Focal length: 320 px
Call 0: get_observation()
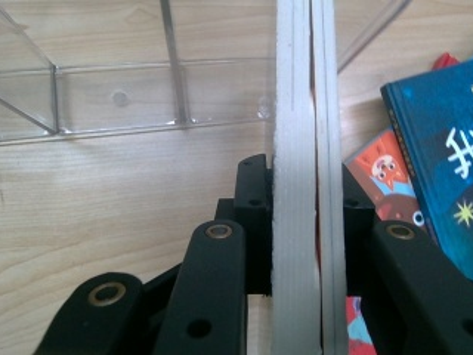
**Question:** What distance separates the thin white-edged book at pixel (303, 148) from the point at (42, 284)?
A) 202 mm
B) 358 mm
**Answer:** A

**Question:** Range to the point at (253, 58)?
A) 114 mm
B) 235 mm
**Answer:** B

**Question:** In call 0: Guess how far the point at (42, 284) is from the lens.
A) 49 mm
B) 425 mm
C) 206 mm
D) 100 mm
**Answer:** C

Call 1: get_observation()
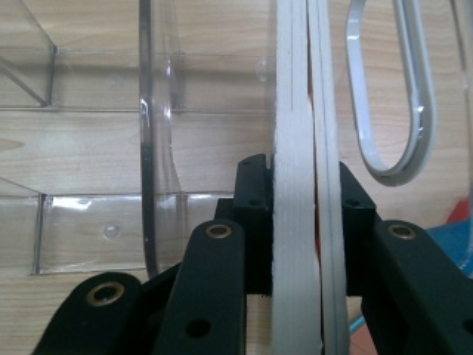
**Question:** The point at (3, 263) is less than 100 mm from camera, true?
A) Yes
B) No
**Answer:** B

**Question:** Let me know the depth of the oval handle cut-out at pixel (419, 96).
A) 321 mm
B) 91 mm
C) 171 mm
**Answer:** B

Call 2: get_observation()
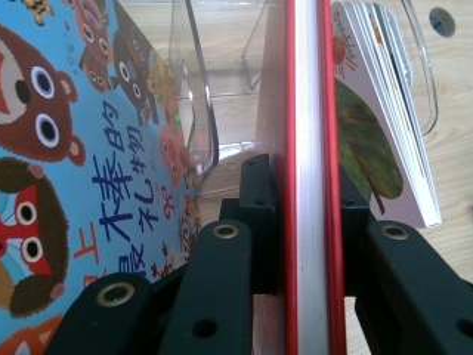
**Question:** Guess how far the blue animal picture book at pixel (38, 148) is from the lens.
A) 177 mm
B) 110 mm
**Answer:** B

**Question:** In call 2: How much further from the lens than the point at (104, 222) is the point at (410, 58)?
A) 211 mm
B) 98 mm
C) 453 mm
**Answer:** B

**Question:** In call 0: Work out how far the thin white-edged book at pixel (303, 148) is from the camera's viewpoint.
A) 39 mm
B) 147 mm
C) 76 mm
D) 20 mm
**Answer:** C

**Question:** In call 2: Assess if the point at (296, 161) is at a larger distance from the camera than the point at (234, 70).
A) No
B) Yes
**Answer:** A

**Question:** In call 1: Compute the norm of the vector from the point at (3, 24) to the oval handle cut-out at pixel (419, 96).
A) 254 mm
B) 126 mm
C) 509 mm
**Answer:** A

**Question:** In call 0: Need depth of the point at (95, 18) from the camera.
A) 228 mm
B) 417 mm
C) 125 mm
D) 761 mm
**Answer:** A

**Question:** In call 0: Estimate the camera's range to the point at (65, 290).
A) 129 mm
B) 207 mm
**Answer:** B

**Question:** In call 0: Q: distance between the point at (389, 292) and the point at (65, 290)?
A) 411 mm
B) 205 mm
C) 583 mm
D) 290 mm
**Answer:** B

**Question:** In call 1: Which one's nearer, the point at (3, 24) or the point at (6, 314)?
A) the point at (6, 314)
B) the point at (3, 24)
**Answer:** A

